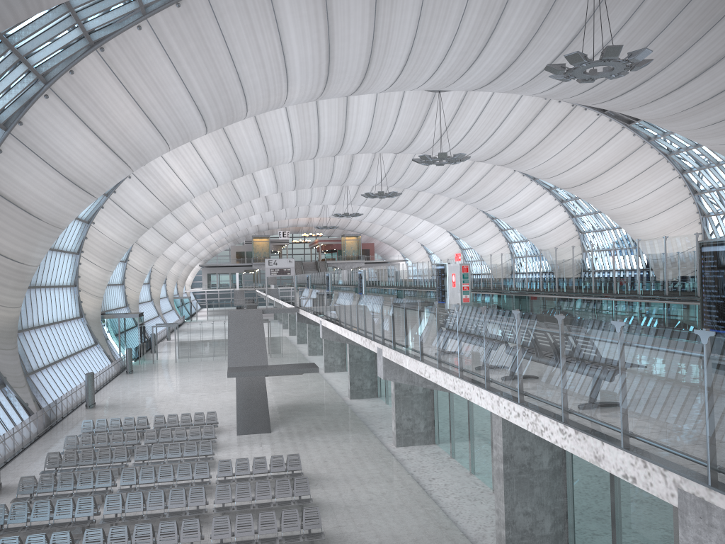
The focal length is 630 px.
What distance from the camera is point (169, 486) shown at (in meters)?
18.7

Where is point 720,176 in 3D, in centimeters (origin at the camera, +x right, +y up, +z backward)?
(2676, 712, -4694)

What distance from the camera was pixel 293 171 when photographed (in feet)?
208

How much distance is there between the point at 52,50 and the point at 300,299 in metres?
15.2

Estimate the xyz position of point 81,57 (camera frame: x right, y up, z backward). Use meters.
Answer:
(-10.26, 7.81, -22.89)

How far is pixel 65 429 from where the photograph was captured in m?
28.3

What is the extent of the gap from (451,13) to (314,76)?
6.86 metres

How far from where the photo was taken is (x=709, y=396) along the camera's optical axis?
13.8 ft

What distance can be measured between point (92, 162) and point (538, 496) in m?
22.4

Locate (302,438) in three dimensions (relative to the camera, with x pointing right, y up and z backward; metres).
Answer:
(-2.43, -6.76, -25.46)

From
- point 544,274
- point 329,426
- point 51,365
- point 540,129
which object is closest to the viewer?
point 544,274

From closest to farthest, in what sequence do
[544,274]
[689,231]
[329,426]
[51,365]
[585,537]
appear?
[585,537], [544,274], [329,426], [51,365], [689,231]

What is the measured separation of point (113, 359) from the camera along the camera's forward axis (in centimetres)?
4725

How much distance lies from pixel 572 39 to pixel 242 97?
624 inches

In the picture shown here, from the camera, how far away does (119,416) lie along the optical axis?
30803 mm

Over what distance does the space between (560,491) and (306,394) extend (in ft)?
72.0

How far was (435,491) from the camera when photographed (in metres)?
19.0

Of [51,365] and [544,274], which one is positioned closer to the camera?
[544,274]

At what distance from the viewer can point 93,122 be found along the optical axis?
25415mm

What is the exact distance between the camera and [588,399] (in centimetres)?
568

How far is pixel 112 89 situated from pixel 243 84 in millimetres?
5701

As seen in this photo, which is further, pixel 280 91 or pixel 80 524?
pixel 280 91

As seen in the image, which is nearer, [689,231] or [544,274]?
[544,274]
